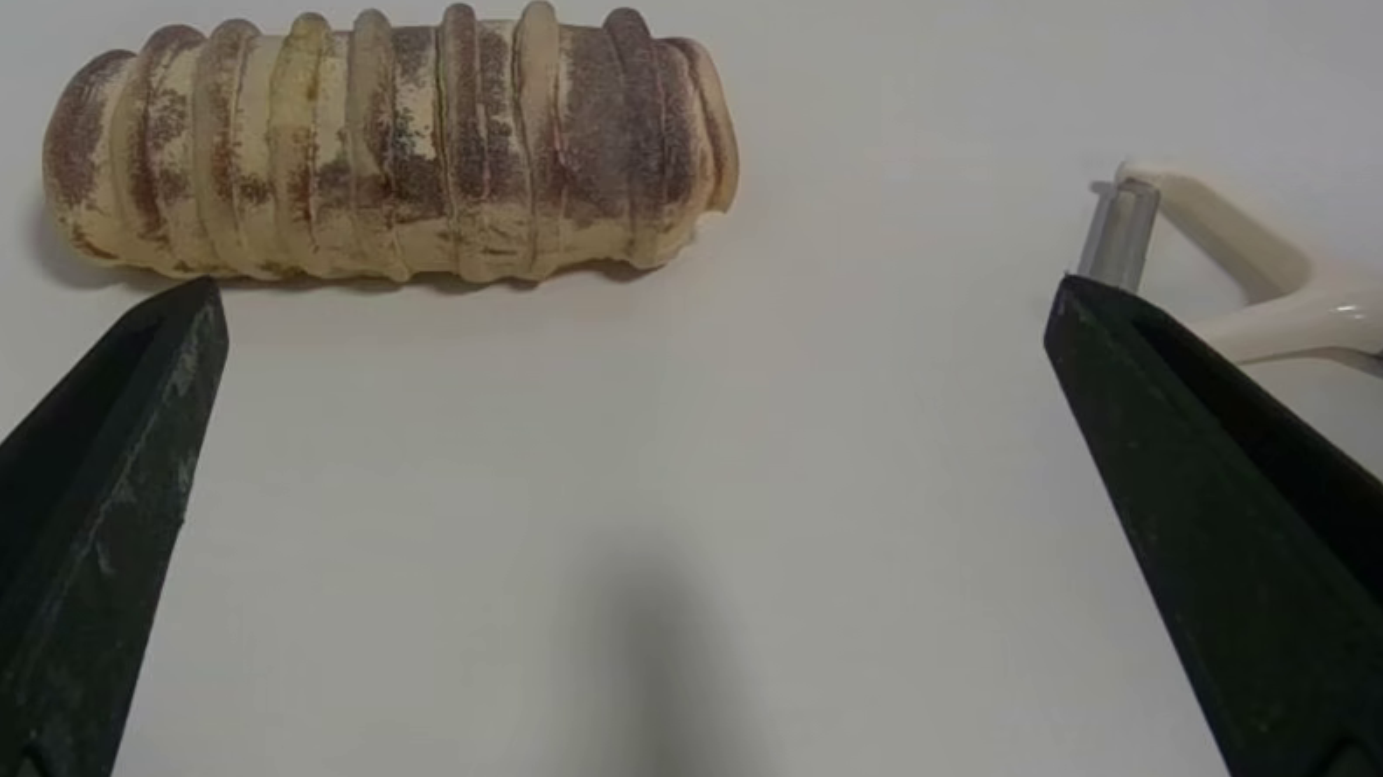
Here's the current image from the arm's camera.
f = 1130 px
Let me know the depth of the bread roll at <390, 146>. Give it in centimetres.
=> 26.4 centimetres.
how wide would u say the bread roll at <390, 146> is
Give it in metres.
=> 0.067 metres.
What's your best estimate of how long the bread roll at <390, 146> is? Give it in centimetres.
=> 17.2 centimetres.
